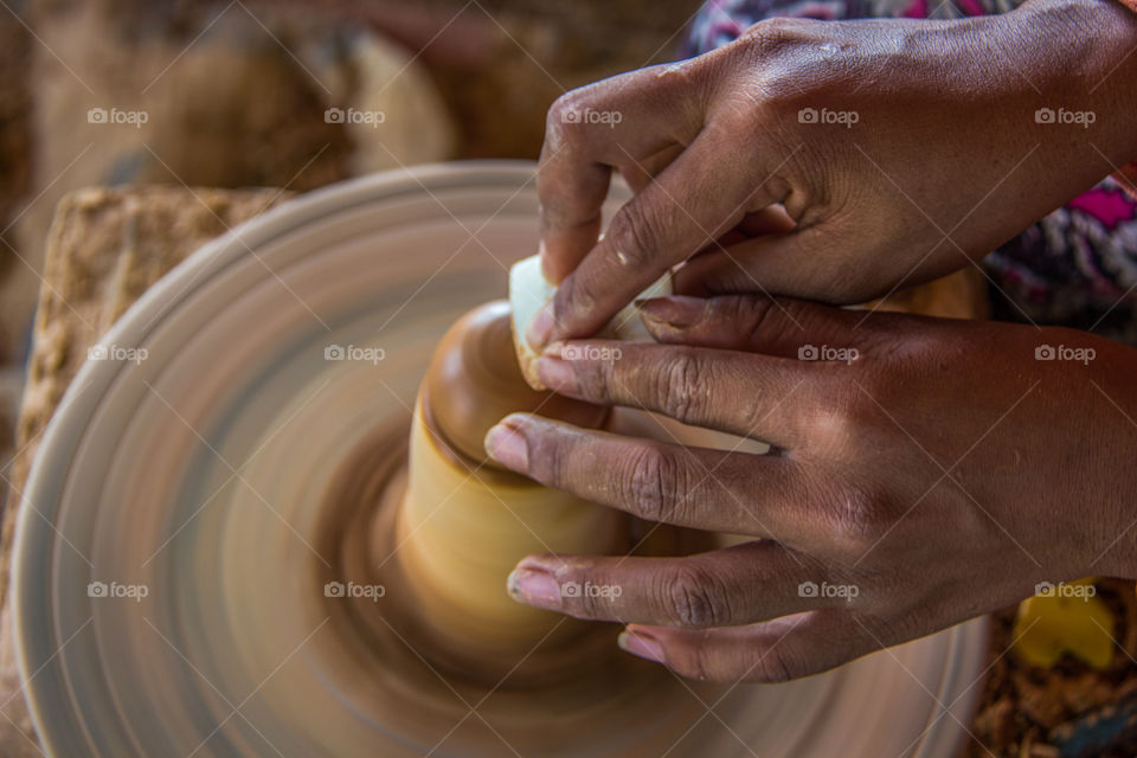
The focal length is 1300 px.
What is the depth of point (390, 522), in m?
0.367
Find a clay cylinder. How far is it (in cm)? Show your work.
Pixel: (486, 500)
Edge pixels: (479, 308), (493, 660)
Size in the image = √((493 − 479)² + (660 − 308)²) = 352 px
Physical size ≈ 9.0 cm
Distance from the camera = focal length × physical size / size in the image = 1300 × 9.0 / 352 = 33.2 cm
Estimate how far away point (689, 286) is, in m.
0.330
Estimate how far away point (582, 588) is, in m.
0.307
